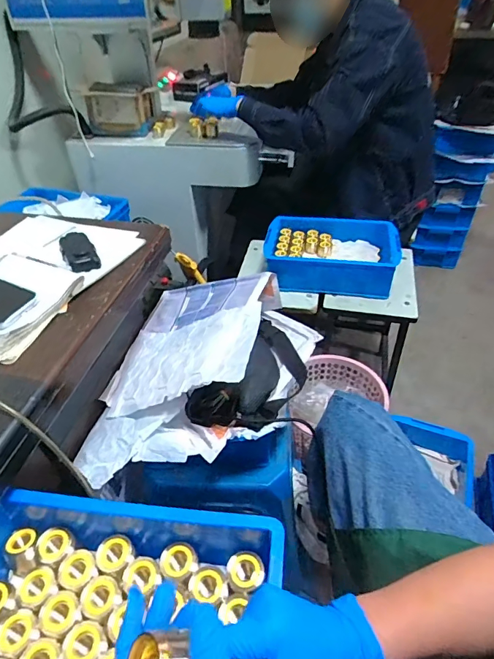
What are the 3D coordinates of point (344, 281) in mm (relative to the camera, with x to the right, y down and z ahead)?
(255, -125, 1091)

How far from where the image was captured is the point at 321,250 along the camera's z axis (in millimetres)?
1164

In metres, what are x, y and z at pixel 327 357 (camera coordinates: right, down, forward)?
(0.228, 0.080, 1.179)

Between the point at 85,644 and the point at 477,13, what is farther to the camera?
the point at 477,13

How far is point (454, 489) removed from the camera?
1112mm

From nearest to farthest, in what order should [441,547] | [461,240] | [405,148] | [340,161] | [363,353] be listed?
1. [441,547]
2. [340,161]
3. [405,148]
4. [363,353]
5. [461,240]

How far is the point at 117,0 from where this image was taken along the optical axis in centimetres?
107.5

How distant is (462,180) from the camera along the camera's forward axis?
5.116 ft

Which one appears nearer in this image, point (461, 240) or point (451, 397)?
point (451, 397)

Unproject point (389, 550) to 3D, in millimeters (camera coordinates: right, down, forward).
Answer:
(170, 264, 498)

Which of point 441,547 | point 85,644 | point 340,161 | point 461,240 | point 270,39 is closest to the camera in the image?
point 85,644

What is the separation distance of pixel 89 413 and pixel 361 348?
1.118 metres

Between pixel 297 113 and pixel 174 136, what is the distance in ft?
1.225

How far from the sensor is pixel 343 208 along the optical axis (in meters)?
1.333

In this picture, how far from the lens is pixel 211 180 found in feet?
4.150

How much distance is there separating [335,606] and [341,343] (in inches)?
50.23

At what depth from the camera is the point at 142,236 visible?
0.772m

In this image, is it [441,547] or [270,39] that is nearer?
[441,547]

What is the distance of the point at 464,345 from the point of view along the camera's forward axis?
156.1 cm

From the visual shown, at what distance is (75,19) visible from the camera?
1113 millimetres

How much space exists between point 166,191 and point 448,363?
3.710ft

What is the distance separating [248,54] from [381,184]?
177.5cm

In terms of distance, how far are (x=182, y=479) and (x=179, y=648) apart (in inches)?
19.88
